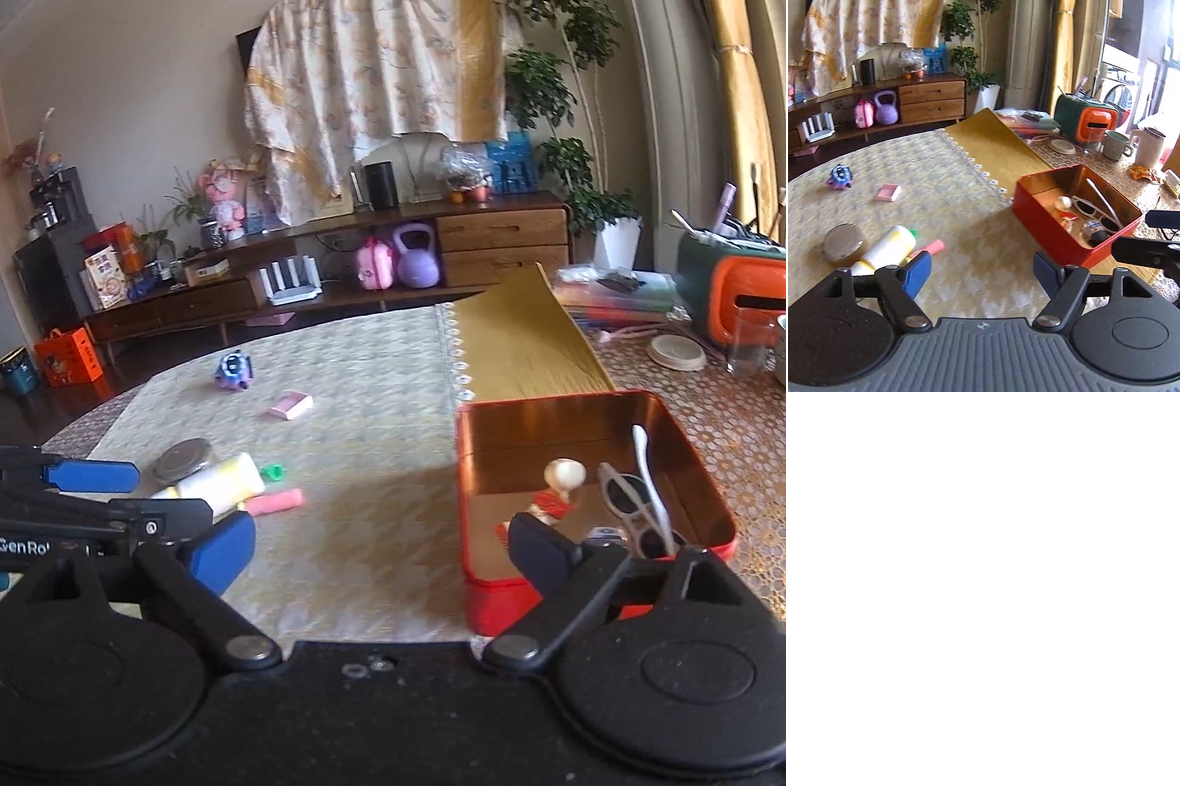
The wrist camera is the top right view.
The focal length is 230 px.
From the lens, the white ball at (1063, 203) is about 0.389 m away.
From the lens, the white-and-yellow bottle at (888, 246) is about 0.278 m away.
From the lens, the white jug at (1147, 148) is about 0.552 m away.
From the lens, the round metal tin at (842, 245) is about 0.292 m away.
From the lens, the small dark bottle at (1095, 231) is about 0.349 m away.
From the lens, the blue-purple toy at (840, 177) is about 0.410 m away.
